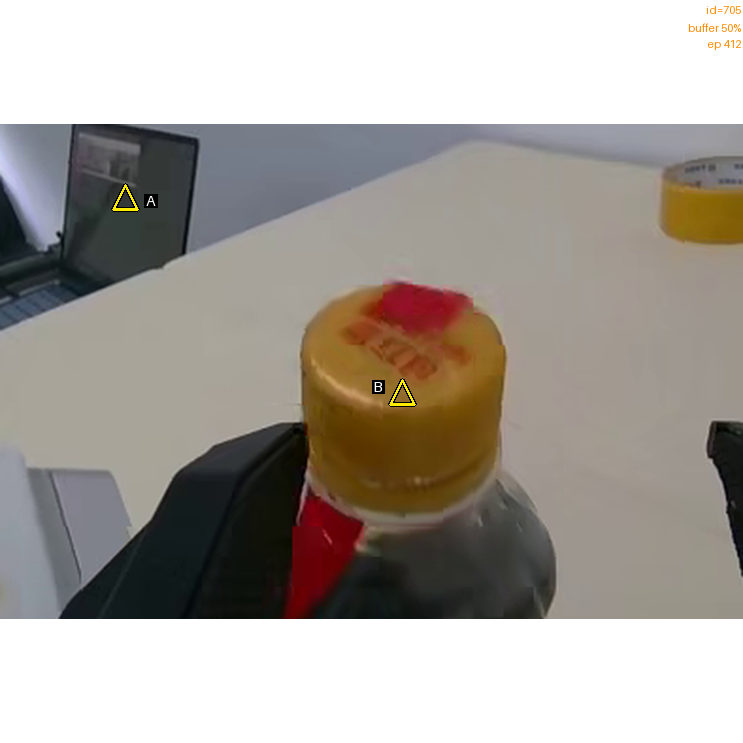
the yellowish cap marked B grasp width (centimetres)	2.5
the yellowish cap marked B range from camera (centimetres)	9.2
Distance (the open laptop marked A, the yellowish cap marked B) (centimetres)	94.1
